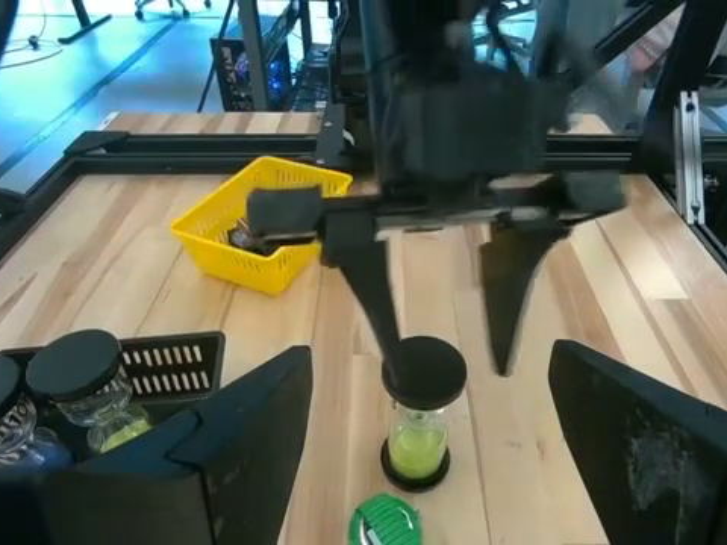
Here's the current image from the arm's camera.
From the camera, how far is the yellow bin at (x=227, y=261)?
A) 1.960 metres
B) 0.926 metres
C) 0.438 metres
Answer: C
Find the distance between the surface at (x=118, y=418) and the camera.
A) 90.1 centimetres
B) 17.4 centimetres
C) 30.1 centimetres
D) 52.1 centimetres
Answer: C
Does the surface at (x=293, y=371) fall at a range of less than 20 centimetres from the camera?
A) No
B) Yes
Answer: B
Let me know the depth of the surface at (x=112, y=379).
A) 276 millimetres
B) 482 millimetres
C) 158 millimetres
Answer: A
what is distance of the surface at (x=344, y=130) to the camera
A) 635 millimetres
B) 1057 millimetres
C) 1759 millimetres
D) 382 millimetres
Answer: A
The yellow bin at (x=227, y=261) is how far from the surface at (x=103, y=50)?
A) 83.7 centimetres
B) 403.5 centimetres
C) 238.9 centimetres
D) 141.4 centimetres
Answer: B
